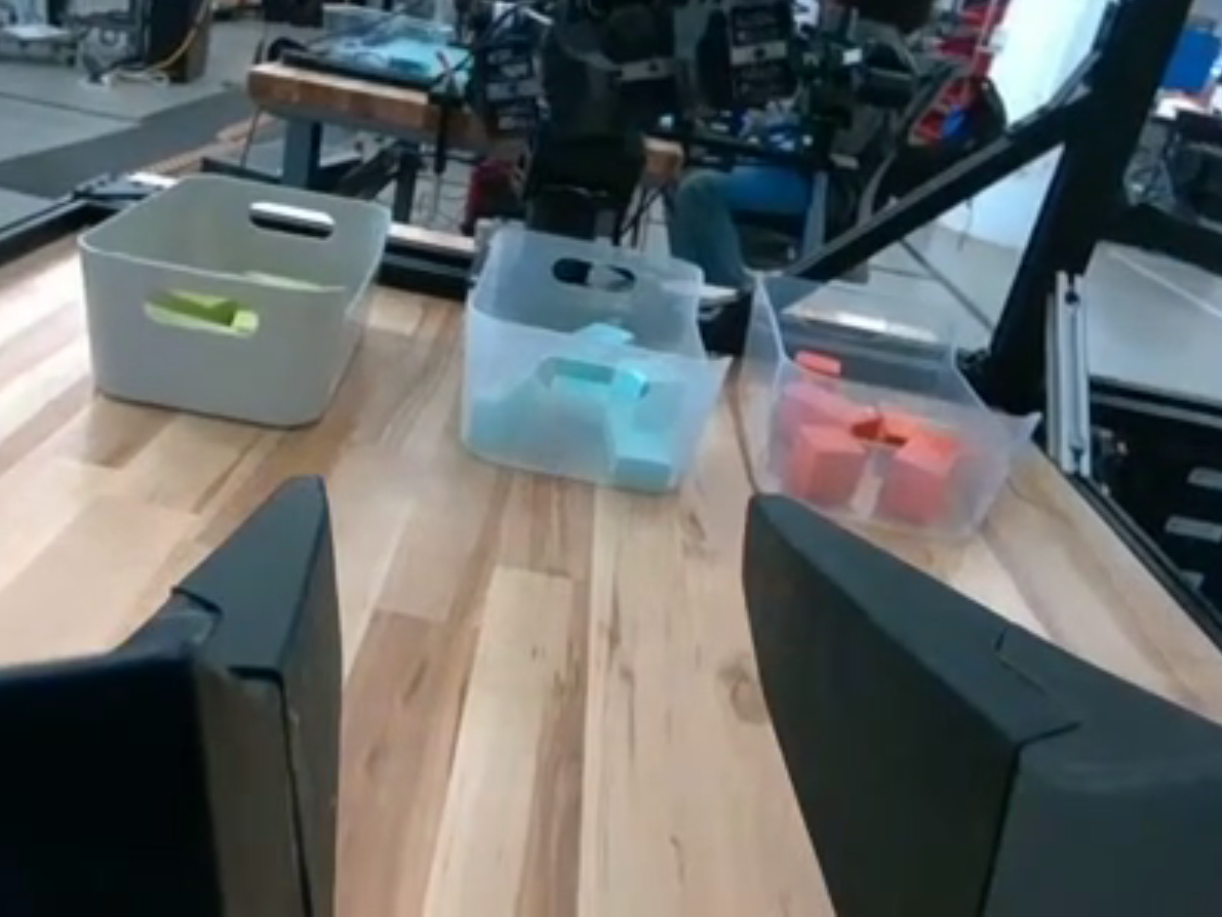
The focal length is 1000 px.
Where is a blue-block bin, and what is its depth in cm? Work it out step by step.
Pixel: (595, 376)
Opposite edges: (468, 337), (721, 388)
Size in the image = √((721 − 468)² + (388 − 337)²) = 258 px
True size ≈ 13.2 cm
Distance from the camera = focal length × true size / size in the image = 1000 × 13.2 / 258 = 51.2 cm
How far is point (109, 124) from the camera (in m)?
4.32
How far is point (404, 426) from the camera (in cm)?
55.3
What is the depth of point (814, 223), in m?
2.08
